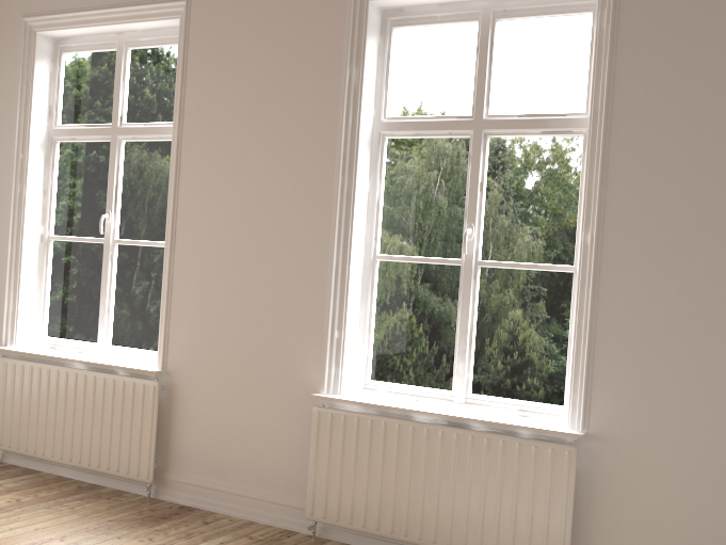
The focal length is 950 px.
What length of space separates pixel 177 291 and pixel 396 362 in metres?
1.21

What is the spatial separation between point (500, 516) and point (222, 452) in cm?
147

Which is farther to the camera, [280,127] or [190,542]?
[280,127]

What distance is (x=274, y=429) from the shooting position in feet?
15.0

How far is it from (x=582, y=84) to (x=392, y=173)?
95 cm

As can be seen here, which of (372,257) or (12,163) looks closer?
(372,257)

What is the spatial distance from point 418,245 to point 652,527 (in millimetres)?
1584

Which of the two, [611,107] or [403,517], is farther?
[403,517]

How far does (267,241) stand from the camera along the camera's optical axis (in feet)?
15.1

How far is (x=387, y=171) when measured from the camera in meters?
4.56

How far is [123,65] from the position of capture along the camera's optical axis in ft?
17.4

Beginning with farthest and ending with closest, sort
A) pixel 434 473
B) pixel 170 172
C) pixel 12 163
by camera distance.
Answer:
1. pixel 12 163
2. pixel 170 172
3. pixel 434 473

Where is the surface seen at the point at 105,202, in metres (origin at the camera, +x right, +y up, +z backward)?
(-1.49, 0.41, -5.37)

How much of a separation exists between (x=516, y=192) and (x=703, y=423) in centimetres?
125

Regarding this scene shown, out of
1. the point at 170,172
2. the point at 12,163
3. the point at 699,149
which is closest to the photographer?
the point at 699,149

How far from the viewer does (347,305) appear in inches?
175

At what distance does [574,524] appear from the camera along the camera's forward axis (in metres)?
3.90

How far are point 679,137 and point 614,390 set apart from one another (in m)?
1.03

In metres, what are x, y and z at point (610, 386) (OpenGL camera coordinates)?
(0.99, -0.46, -3.86)

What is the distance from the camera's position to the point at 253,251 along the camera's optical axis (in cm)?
465

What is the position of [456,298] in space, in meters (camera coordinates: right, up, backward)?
(0.43, -0.12, -4.38)

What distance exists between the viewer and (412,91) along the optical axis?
178 inches

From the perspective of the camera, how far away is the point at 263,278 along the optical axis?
4.62m
